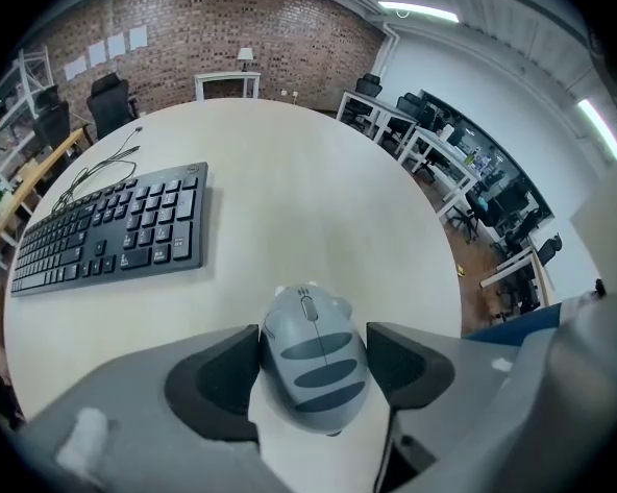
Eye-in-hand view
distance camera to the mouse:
7 centimeters
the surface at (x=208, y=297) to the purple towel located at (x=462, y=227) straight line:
No purple towel in view
